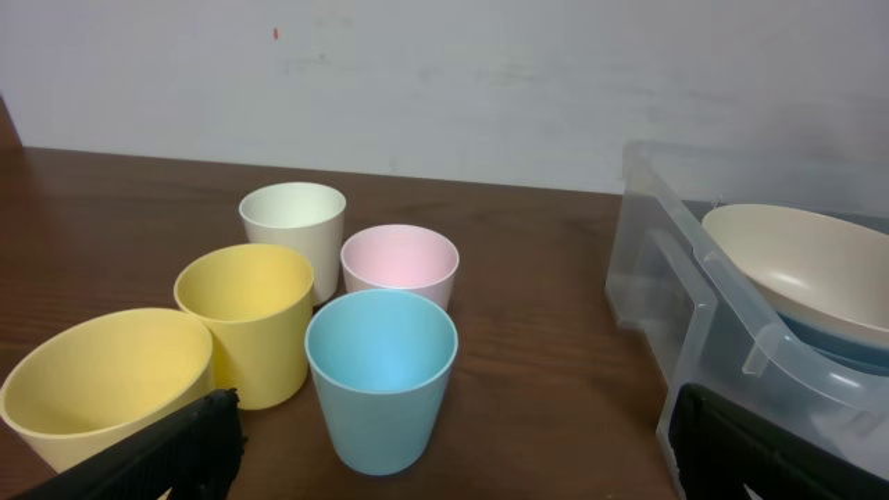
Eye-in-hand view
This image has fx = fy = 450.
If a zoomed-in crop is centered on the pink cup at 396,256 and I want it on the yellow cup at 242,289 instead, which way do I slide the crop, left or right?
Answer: left
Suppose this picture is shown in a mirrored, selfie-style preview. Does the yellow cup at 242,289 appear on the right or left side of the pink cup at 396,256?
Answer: right
